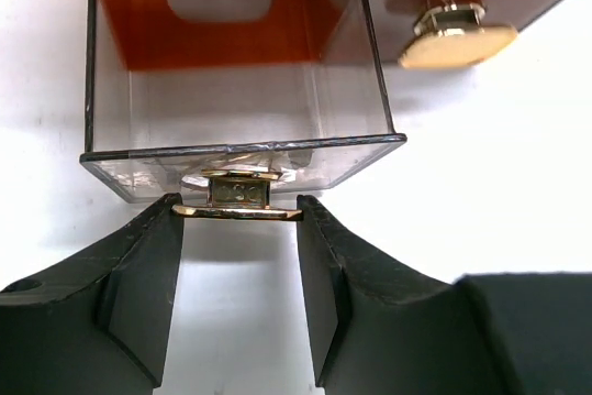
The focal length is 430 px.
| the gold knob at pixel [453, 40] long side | 1.4 inches. |
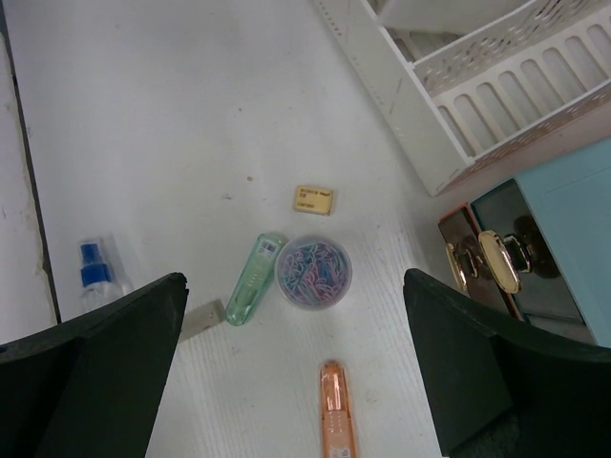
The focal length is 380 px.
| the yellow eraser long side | 1.3 inches. |
